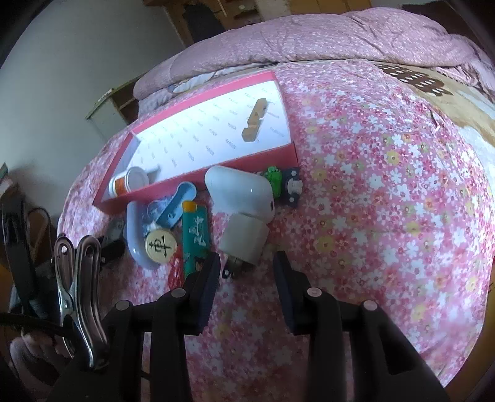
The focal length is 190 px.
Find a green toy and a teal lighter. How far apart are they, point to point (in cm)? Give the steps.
Green toy: at (272, 175), depth: about 14.3 cm
Teal lighter: at (195, 229), depth: about 14.8 cm
Difference in the image plane: about 7.4 cm
Depth difference = 14.8 - 14.3 = 0.5 cm
Total distance = sqrt(difference in the image plane^2 + depth difference^2) = sqrt(7.4^2 + 0.5^2) = 7.4 cm
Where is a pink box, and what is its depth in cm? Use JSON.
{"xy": [282, 156], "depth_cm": 14.3}
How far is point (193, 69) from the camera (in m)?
0.613
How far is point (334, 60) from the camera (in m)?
0.355
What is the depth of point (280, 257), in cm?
10.5
